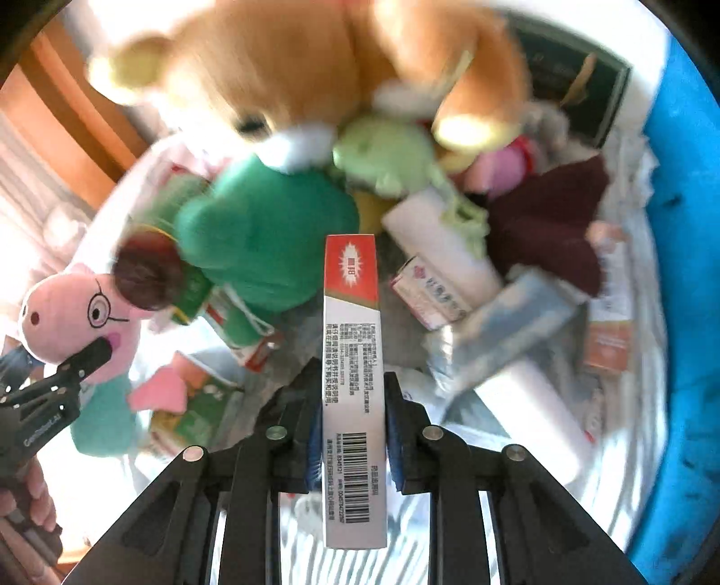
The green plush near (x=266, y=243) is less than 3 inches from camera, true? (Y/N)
N
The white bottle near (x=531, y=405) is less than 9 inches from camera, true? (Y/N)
Y
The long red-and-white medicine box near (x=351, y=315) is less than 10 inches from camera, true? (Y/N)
Y
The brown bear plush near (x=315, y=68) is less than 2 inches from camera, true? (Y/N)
N
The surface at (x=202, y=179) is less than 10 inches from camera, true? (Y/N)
Y
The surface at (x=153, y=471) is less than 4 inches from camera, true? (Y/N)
N
